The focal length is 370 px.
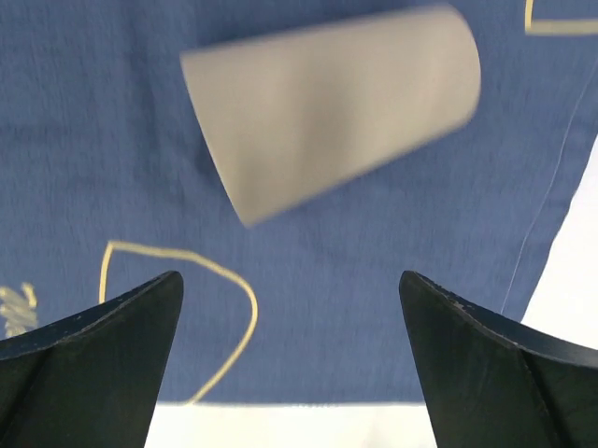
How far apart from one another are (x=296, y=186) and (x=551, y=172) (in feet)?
0.643

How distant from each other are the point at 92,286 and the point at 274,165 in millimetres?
172

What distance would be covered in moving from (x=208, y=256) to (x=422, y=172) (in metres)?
0.155

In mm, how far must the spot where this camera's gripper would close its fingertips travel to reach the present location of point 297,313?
135

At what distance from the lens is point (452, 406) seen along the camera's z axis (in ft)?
0.333

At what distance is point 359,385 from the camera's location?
12.32 inches

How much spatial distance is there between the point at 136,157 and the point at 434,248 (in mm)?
210

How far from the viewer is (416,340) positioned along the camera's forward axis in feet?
0.428

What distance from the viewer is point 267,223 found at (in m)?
0.245

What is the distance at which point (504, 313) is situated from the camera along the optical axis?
0.299 m

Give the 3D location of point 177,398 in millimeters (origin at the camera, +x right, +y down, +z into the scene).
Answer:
(-99, 140, 297)

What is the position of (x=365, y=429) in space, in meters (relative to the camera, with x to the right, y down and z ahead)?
(0.063, 0.191, 0.341)

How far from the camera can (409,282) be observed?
0.459 feet

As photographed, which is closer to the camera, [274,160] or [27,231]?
[274,160]

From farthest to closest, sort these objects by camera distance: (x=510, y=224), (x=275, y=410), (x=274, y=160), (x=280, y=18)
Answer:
(x=275, y=410) → (x=510, y=224) → (x=280, y=18) → (x=274, y=160)

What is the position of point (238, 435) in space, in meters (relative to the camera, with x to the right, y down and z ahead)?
(-0.054, 0.188, 0.327)

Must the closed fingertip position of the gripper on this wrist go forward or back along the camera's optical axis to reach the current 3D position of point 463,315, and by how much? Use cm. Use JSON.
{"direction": "back", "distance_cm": 5.2}

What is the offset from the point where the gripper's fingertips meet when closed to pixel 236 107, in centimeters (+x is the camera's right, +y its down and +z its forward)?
(-2.2, -7.0, 0.3)

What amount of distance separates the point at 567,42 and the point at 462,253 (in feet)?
0.483

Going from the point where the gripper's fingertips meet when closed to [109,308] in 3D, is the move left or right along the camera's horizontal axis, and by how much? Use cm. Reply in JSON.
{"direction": "left", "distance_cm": 4.9}

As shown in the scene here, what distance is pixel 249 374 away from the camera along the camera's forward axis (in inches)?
11.61

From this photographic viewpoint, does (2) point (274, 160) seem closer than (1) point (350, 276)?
Yes

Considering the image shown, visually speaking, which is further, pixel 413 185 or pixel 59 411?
pixel 413 185

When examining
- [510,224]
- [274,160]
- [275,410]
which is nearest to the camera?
[274,160]

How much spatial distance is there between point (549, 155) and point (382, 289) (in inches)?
5.83

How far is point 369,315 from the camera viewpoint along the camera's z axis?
28.4 cm

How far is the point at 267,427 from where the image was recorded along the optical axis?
32.7 centimetres
